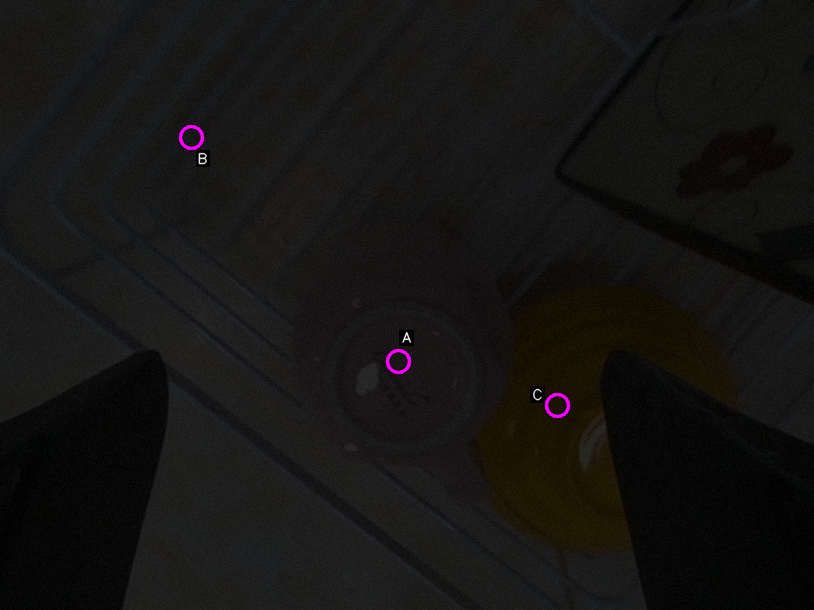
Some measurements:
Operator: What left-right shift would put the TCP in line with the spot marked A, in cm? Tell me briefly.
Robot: Approximately 0.2 cm right.
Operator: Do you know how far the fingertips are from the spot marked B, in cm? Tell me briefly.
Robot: 23.9 cm away.
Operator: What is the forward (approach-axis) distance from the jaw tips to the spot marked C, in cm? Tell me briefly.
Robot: Something like 7.0 cm.
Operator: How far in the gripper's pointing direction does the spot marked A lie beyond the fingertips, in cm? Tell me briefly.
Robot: 4.3 cm forward.
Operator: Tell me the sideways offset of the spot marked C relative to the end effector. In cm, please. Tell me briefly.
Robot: It comes to 6.5 cm right.
